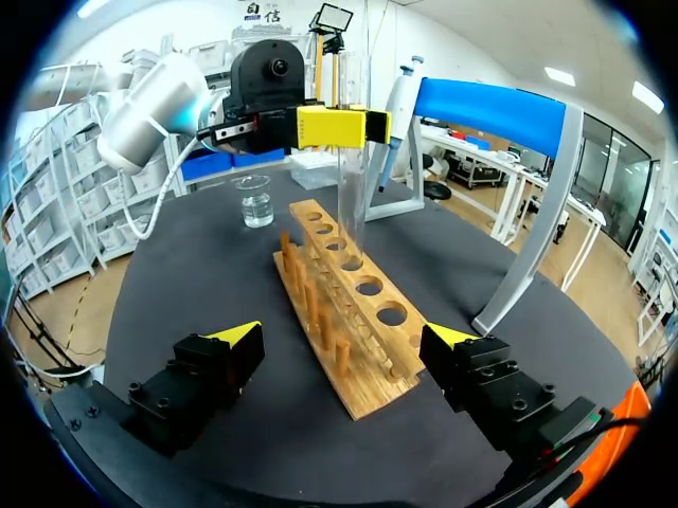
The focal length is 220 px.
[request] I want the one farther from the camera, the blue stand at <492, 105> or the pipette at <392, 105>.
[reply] The pipette
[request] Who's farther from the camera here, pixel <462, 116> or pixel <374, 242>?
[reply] Pixel <374, 242>
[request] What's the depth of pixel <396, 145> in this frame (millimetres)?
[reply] 300 mm
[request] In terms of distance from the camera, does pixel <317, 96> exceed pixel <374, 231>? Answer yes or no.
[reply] Yes
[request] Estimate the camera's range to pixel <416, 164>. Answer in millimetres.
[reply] 405 mm
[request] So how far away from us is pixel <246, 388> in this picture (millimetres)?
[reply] 168 mm
